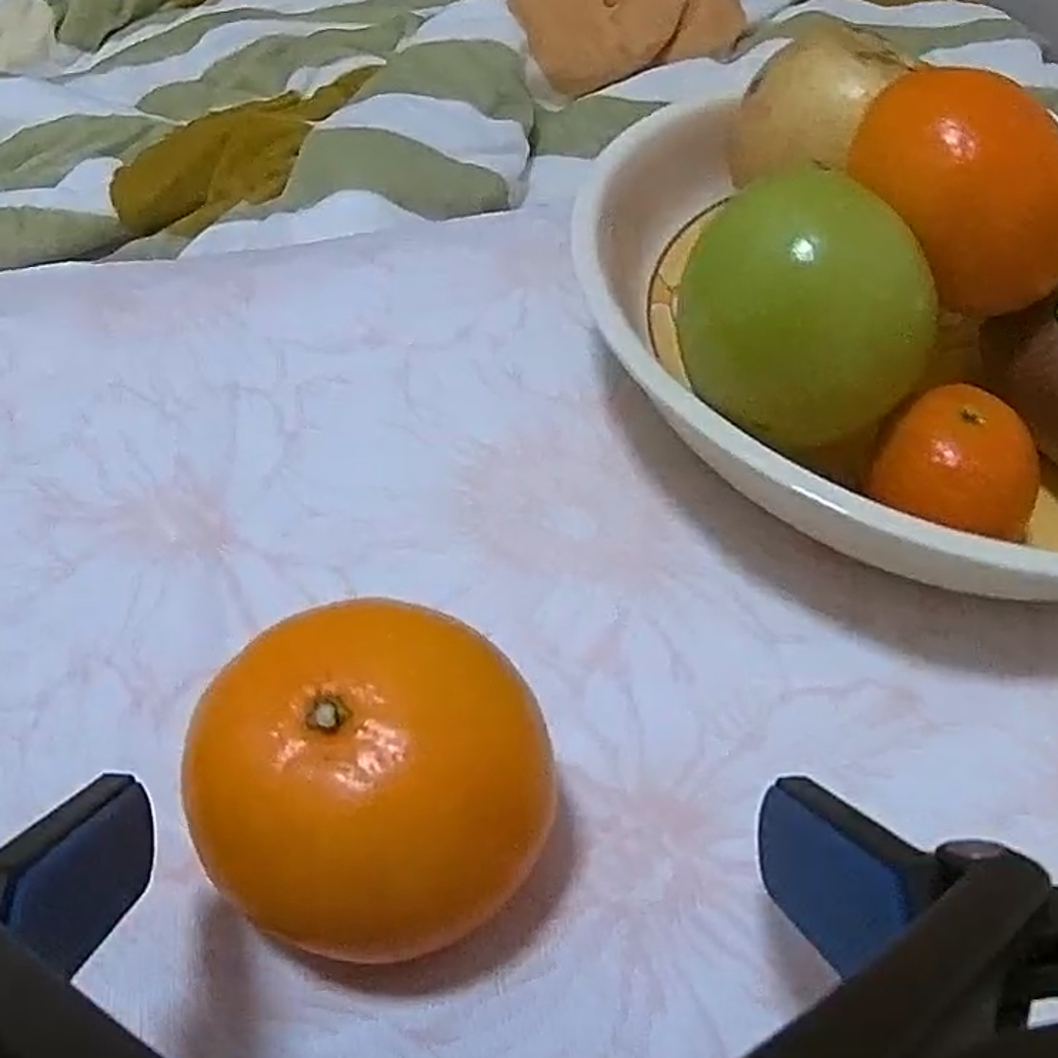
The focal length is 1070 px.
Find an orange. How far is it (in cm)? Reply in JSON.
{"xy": [366, 764], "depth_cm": 14.7}
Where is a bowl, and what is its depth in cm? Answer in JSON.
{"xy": [660, 177], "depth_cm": 28.0}
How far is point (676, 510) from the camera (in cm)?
23.0
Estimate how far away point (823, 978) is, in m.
0.161
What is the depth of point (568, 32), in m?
0.746
